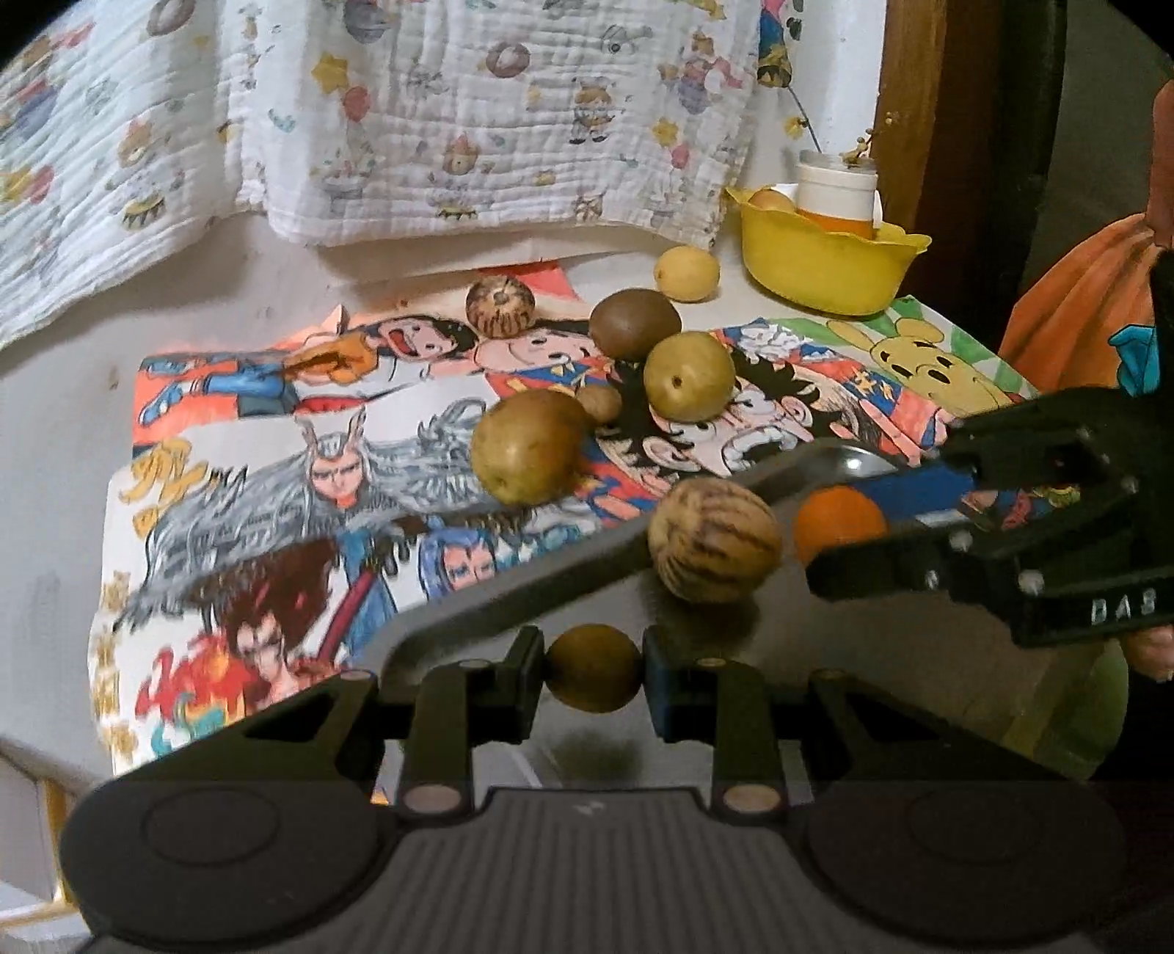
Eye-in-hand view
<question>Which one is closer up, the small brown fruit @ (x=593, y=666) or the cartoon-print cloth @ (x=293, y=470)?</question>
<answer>The small brown fruit</answer>
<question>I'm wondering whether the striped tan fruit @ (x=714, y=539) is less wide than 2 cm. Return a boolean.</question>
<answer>False</answer>
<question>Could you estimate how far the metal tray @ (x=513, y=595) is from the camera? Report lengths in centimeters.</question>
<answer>Approx. 21.2 cm</answer>
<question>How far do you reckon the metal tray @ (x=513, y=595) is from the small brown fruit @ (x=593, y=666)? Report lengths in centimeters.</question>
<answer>Approx. 8.0 cm</answer>
